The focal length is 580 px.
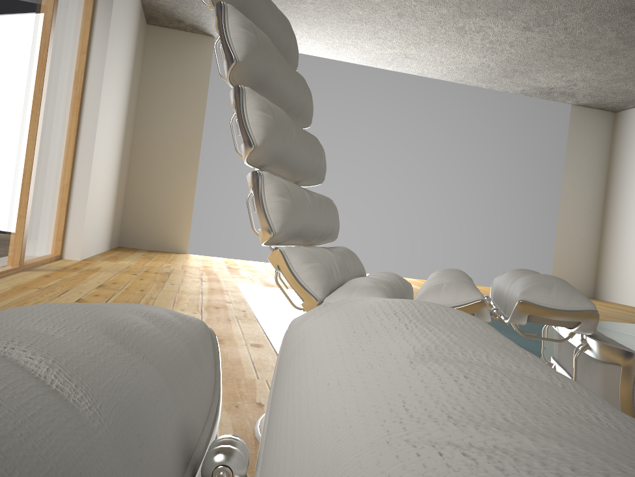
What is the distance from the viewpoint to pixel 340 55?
653 centimetres

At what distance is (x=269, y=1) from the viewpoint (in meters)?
1.29

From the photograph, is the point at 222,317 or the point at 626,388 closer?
the point at 626,388

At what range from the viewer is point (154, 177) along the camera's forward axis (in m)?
6.35

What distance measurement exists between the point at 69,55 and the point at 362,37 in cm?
306

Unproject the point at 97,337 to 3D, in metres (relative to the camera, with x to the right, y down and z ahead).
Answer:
(-0.09, 0.04, 0.23)

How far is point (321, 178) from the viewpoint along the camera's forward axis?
1.51 m

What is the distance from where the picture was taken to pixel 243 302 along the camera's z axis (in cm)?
312

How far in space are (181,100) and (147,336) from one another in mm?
6460

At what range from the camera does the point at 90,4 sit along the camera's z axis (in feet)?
13.6

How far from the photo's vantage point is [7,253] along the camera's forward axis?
305cm

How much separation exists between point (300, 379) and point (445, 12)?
5.26 metres

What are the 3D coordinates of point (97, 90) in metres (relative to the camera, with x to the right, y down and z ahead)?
(-1.61, -1.08, 4.22)

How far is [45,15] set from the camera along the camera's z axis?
10.3 feet

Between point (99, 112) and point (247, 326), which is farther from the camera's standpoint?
point (99, 112)

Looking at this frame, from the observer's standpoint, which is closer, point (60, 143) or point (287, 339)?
point (287, 339)

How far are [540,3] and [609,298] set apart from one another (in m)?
4.21

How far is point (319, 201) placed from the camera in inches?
50.8

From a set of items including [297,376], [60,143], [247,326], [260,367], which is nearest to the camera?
[297,376]

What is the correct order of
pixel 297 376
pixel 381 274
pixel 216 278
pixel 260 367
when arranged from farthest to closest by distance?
pixel 216 278
pixel 260 367
pixel 381 274
pixel 297 376

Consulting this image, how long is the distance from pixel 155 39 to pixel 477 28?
3431mm

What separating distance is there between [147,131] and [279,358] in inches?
250

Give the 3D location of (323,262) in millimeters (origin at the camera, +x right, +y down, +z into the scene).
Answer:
(11, 45, 1061)
